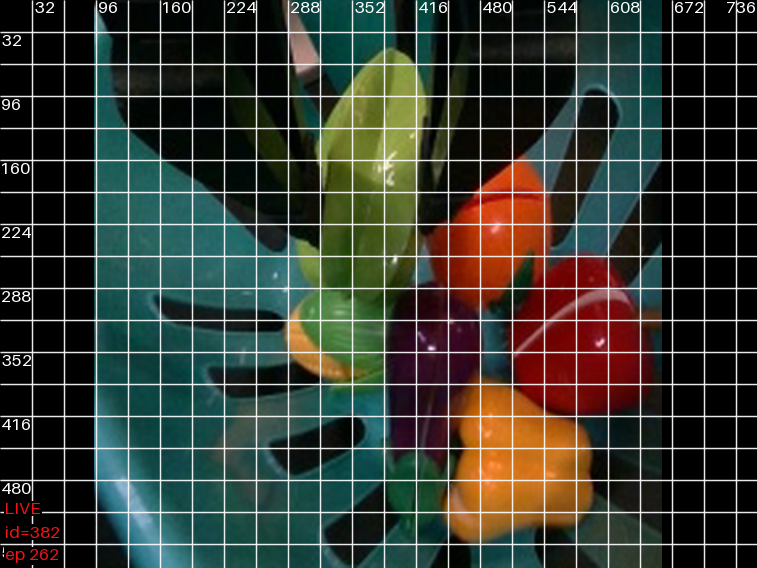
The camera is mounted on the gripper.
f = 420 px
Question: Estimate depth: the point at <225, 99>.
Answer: Its depth is about 2.9 inches.

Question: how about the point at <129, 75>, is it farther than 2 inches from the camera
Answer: yep

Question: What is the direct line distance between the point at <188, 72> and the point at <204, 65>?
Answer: Around 0.1 inches, point to point.

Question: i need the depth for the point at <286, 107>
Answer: It's roughly 4.5 inches from the lens.

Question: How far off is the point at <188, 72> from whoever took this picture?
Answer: Estimated at 2.8 inches.

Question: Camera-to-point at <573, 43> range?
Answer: The point at <573, 43> sits about 2.7 inches away.

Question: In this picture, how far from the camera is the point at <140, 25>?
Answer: 2.8 inches, roughly.

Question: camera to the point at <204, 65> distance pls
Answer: The depth is 2.8 inches.

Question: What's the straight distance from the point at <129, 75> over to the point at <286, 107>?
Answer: Approximately 1.9 inches.

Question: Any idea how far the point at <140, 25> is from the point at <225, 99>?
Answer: I get 0.6 inches.

